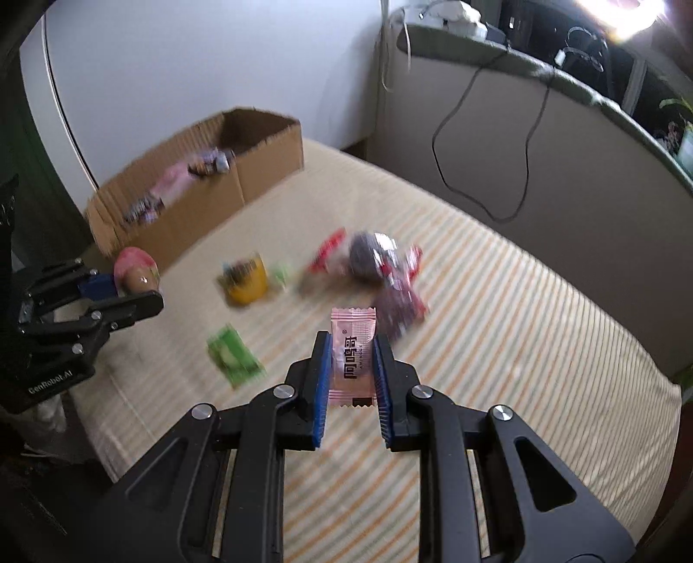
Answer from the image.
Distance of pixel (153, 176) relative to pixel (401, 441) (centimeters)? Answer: 40.1 centimeters.
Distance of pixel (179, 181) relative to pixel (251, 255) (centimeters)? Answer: 12.9 centimeters.
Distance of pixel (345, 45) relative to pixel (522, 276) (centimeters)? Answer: 51.6 centimeters.
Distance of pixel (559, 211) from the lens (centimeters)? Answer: 40.6 centimeters.
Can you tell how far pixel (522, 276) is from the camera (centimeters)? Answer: 22.0 centimeters.
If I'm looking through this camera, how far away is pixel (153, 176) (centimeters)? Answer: 27.9 centimeters.
